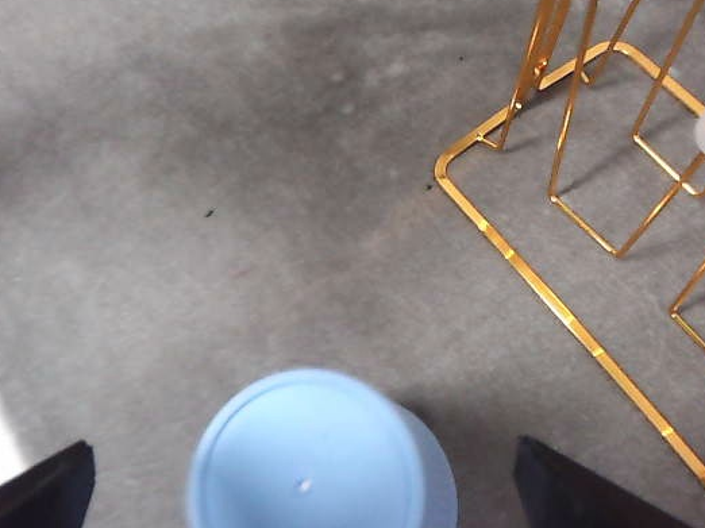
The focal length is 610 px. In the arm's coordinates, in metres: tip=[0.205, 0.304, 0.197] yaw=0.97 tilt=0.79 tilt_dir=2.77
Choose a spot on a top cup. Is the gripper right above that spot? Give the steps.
Top cup: at (314, 490)
Where the gripper would land: (350, 492)
Gap right in the image ≈ -0.011 m
Gap up in the image ≈ 0.001 m
Image right, in the arm's axes = (cos(yaw), sin(yaw)) = (cos(0.97), sin(0.97)) = (0.565, 0.825)
Image up, in the arm's axes = (-sin(yaw), cos(yaw)) = (-0.825, 0.565)
Move = gap right · image right + gap up · image up = -0.011 · (0.565, 0.825) + 0.001 · (-0.825, 0.565) = (-0.007, -0.009) m
New position = tip + move = (0.205, 0.304) + (-0.007, -0.009) = (0.198, 0.295) m
Distance to move = √((-0.007)² + (-0.009)²) = 0.011 m
Lined up (within 0.02 m)? 0.011 < 0.02, so yes
